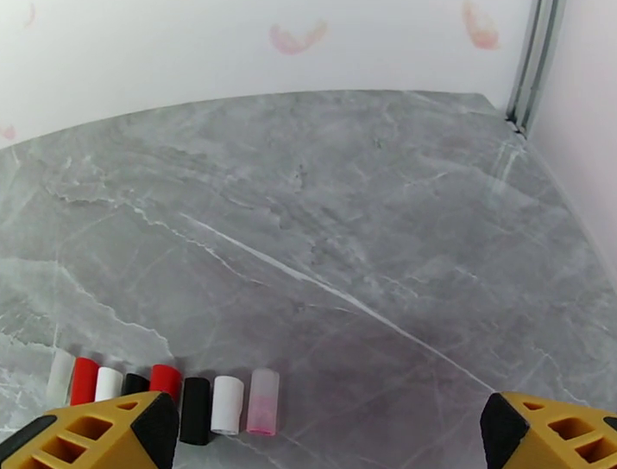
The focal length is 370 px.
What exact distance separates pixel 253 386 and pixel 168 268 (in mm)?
114

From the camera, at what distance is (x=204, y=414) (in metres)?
0.170

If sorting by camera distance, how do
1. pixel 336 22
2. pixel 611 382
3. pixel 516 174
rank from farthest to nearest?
pixel 336 22
pixel 516 174
pixel 611 382

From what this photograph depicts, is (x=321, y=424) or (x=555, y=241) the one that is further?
(x=555, y=241)

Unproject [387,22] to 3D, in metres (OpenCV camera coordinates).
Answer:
(0.089, -0.245, 0.363)

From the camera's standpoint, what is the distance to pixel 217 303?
0.231 m

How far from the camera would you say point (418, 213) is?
0.280 metres

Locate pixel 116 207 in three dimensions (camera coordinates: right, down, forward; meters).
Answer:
(-0.176, -0.025, 0.298)

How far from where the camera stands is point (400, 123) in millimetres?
370

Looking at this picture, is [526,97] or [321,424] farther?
[526,97]

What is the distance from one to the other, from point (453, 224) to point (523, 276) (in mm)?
70

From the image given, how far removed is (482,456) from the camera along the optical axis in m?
0.154

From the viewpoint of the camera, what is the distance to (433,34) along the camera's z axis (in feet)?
1.216

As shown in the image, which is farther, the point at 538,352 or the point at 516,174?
the point at 516,174

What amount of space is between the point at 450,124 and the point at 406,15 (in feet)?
0.462

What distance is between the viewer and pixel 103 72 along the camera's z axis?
37.4 centimetres

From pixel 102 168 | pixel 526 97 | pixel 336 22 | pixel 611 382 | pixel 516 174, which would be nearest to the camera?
pixel 611 382

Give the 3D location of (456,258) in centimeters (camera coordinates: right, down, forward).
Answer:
(10.6, 1.7, 24.9)

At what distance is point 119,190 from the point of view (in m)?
0.314

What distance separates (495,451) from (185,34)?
0.451 m

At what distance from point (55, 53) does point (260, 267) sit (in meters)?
0.411

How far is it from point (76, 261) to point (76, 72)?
28.3cm

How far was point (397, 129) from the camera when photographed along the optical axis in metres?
0.362
